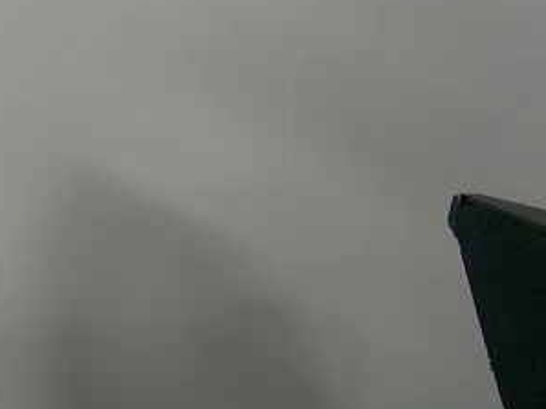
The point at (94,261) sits 0.12 meters from the camera.
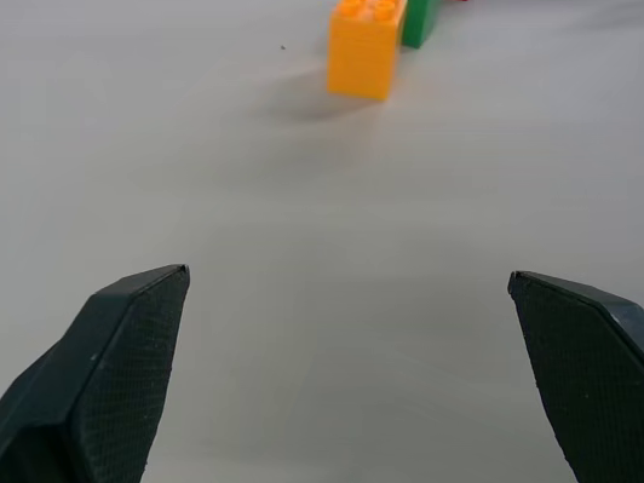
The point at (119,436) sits 0.07 meters from the camera.
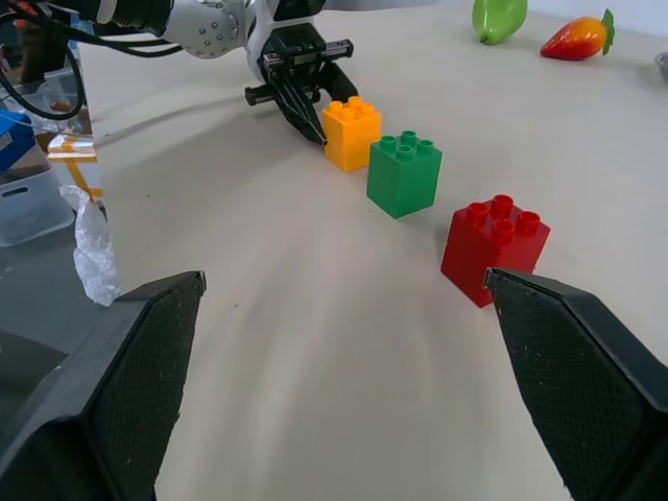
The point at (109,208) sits 0.27 meters from the camera.
